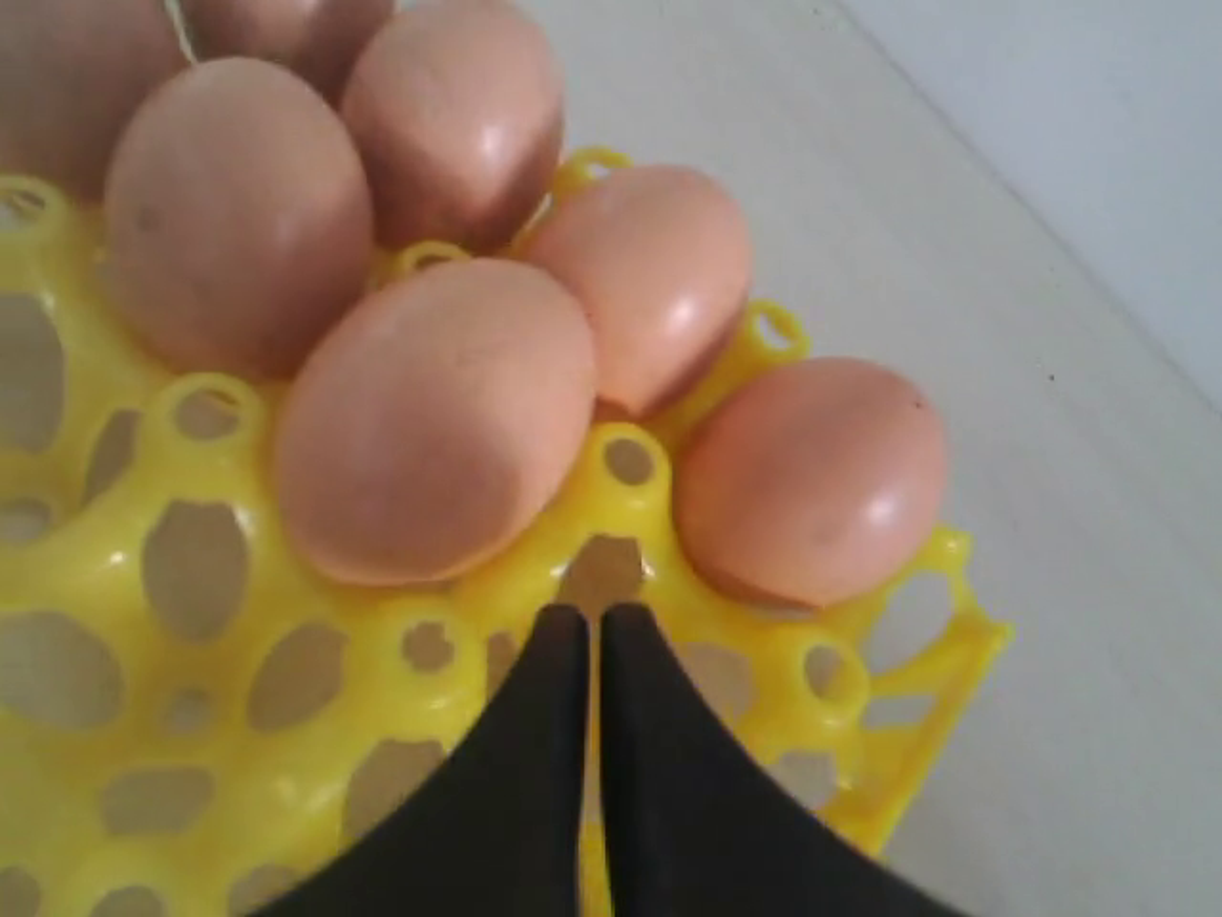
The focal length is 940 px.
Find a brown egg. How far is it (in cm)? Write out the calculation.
Pixel: (812, 478)
Endpoints: (811, 362), (811, 604)
Size in pixels = 604 - 362 = 242 px
Real size ~ 4.1 cm
Depth = focal length * real size / size in pixels = 940 * 4.1 / 242 = 15.9 cm
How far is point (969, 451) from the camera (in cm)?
25.7
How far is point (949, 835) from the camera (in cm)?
19.7
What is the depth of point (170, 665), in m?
0.130
